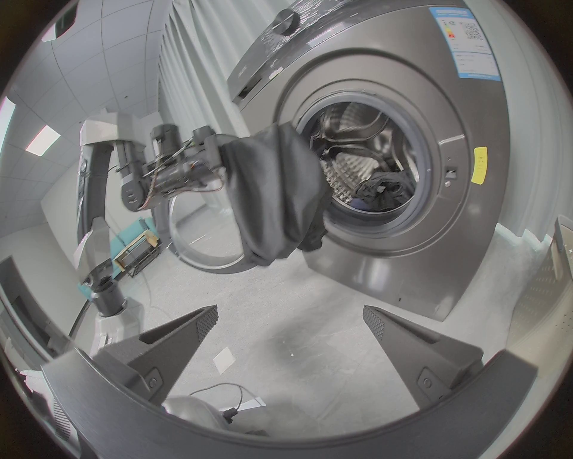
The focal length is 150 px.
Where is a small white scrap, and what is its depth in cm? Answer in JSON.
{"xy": [225, 359], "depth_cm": 50.4}
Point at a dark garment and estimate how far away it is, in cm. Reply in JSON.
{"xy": [279, 191], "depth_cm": 21.4}
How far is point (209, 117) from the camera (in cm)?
116.3
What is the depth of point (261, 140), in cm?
21.6
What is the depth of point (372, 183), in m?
0.436
